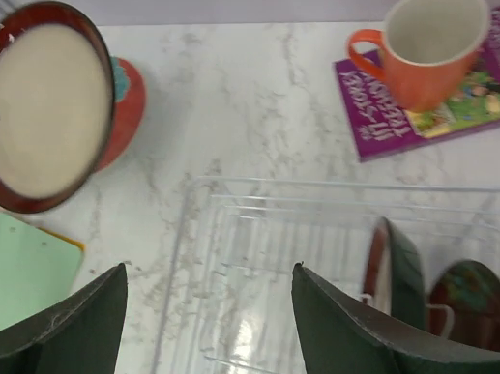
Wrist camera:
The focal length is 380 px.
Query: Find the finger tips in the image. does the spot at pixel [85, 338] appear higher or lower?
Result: lower
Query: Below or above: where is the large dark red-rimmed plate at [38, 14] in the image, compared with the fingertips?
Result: above
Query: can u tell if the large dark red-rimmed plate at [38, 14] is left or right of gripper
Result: left
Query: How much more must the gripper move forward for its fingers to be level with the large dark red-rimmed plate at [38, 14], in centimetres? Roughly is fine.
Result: 31
